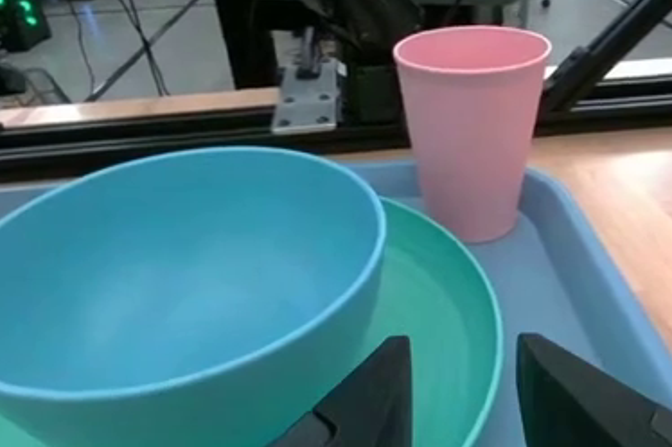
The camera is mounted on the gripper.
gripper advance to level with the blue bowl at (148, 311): 14 cm
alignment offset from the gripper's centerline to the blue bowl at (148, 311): left by 12 cm; down by 6 cm
